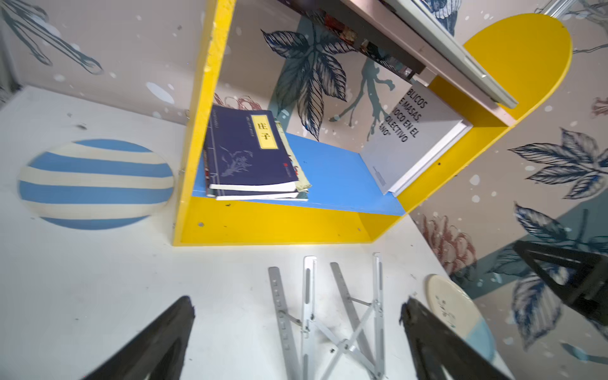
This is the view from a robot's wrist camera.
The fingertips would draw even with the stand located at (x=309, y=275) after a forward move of 169 millimetres.
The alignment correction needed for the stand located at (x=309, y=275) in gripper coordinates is 13 millimetres to the right and 172 millimetres down.
